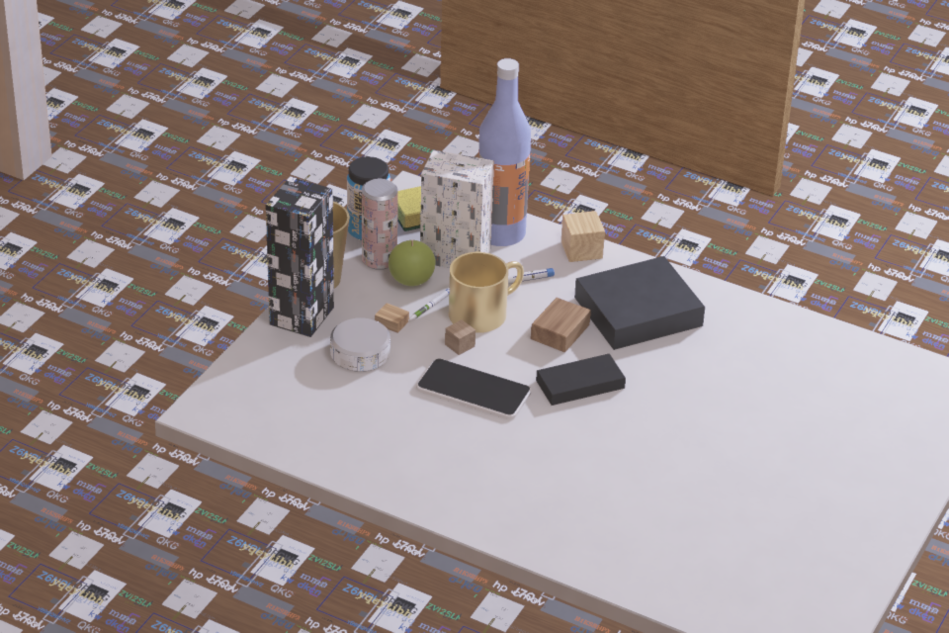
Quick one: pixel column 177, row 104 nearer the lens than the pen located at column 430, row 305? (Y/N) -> N.
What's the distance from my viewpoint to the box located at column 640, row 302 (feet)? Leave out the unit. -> 11.5
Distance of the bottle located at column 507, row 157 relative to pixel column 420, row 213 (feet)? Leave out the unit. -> 0.6
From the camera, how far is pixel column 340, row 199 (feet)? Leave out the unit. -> 17.0
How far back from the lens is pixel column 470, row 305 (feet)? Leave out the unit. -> 11.4
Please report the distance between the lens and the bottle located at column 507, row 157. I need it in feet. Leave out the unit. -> 11.7
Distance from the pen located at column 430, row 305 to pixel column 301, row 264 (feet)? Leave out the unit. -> 0.8
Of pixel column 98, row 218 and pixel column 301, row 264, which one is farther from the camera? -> pixel column 98, row 218
